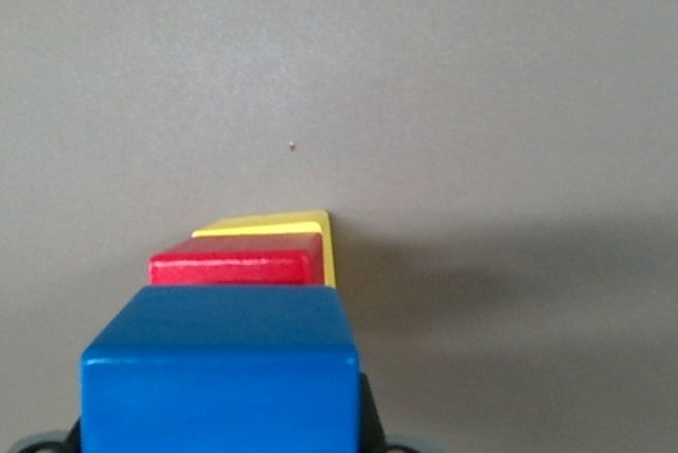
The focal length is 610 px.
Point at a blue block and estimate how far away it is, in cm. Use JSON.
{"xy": [219, 390], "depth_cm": 10.6}
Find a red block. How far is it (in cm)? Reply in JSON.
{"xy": [248, 259], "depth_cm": 16.5}
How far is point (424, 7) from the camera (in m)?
0.26
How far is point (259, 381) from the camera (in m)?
0.11
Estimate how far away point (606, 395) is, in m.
0.26
